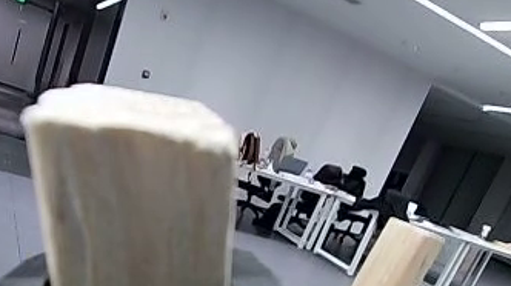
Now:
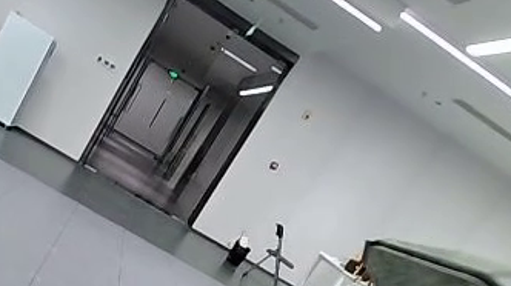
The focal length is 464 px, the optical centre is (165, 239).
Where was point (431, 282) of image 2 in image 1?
on the gripper
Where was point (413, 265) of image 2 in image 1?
on the gripper
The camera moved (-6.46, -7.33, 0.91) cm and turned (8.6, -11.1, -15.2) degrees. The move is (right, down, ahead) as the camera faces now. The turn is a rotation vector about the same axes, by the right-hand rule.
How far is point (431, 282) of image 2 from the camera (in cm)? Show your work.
Same point in image 1: it moves with the camera, so can't triangulate
Estimated depth: about 7.3 cm
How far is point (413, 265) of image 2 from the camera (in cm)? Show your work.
Same point in image 1: it moves with the camera, so can't triangulate
Estimated depth: about 7.9 cm
